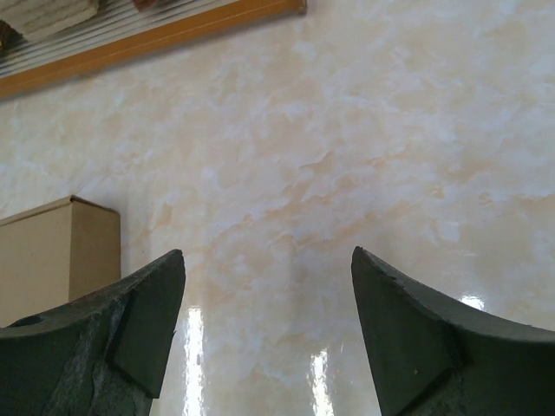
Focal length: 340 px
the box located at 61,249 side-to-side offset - Left by 15.9 centimeters.
